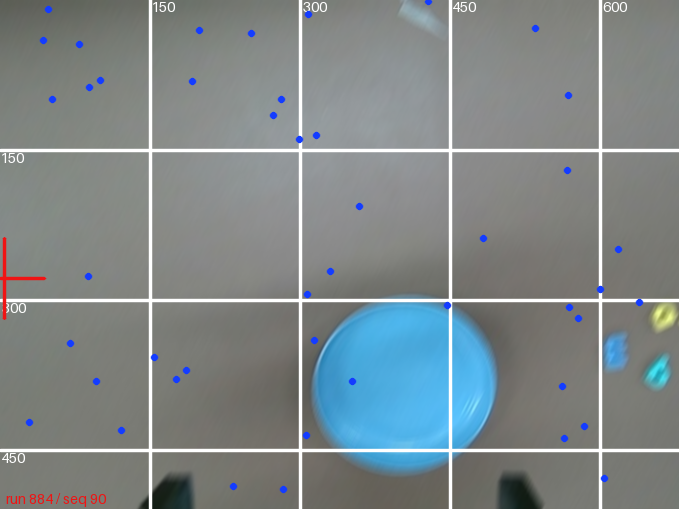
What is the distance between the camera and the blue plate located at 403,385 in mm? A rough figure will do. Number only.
580
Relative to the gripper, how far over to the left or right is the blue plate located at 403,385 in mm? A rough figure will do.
36 right
